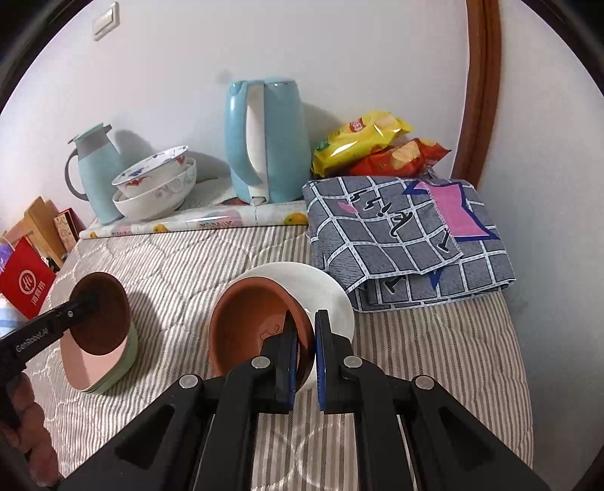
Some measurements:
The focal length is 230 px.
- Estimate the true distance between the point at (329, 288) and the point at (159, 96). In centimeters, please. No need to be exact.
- My estimate is 53 cm.
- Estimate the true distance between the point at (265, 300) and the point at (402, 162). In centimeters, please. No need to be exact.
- My estimate is 27 cm.
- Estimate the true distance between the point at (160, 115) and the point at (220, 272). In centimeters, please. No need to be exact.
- My estimate is 41 cm.
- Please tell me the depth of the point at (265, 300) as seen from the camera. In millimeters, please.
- I'd estimate 128 mm.
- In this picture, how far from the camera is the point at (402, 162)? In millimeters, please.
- Its depth is about 283 mm.
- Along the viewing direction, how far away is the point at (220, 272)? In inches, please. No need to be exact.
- 12 in, roughly.
